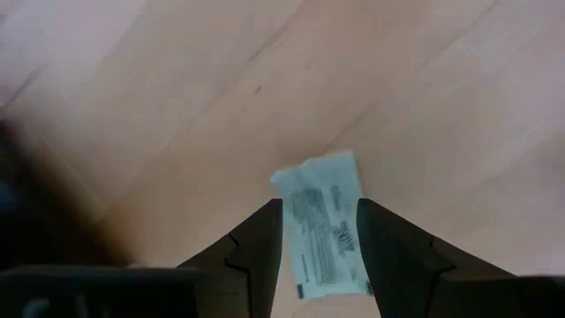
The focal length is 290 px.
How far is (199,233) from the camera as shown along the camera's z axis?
0.142m

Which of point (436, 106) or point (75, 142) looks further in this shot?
point (75, 142)

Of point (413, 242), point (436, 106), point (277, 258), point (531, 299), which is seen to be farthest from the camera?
point (436, 106)

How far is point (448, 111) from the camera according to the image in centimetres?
11.3

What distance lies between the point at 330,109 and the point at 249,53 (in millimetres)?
42

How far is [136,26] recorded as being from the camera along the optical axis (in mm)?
129

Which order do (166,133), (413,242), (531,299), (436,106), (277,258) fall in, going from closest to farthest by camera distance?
(531,299) < (413,242) < (277,258) < (436,106) < (166,133)

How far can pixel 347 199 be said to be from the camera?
0.125 metres

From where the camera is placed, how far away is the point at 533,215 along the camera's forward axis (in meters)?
0.115

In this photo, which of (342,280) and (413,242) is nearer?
(413,242)

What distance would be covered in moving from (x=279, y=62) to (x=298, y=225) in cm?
7.3

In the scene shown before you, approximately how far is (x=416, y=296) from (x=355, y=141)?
0.069 meters

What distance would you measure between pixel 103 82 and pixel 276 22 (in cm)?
8.8

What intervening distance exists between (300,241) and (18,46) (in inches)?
6.60

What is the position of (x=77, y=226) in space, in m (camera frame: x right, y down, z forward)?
(-0.112, 0.035, 0.152)

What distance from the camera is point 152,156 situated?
0.139 m

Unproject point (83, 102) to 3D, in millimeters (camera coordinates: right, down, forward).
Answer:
(-100, -29, 140)

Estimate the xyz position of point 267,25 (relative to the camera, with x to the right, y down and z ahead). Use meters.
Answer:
(-0.008, -0.057, 0.119)

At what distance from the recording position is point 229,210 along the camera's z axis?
0.449 feet

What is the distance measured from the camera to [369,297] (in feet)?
0.437

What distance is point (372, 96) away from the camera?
117 millimetres

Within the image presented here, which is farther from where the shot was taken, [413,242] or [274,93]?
[274,93]

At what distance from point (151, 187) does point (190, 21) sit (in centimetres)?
8.0
